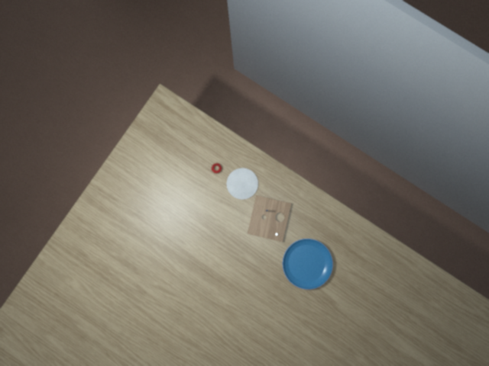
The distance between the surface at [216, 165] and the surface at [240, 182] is 8.4 cm.
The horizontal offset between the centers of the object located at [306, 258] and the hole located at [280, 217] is 14.7 cm.
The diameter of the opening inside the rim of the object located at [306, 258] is 13.4 cm.
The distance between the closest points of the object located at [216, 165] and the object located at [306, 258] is 28.3 cm.
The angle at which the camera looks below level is 84°.
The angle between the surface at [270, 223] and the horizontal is 0°.
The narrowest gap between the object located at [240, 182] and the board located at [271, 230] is 0.7 cm.
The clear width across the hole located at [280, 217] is 2.7 cm.
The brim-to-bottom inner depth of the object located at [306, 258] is 1.4 cm.
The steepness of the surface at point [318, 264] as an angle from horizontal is 0°.
